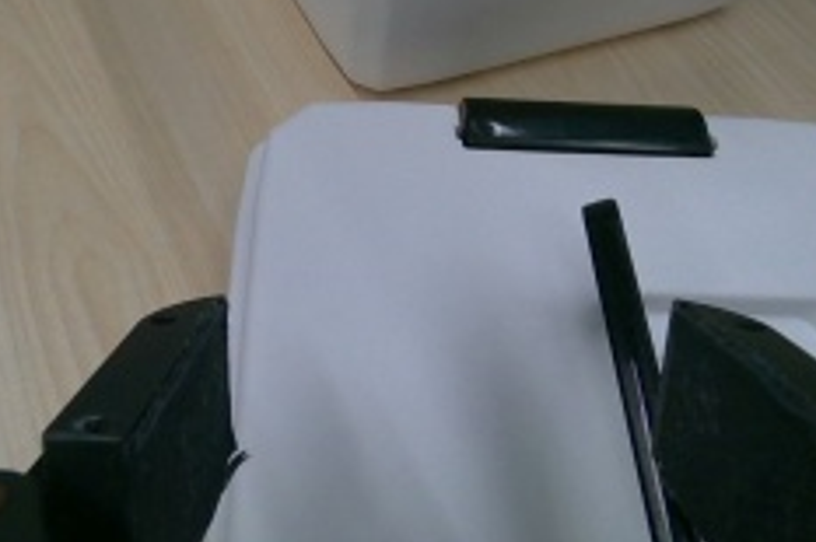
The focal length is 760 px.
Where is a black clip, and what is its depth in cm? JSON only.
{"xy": [583, 127], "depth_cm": 19.9}
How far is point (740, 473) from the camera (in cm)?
8.1
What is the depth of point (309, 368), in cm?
16.2
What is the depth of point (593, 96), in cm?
25.5
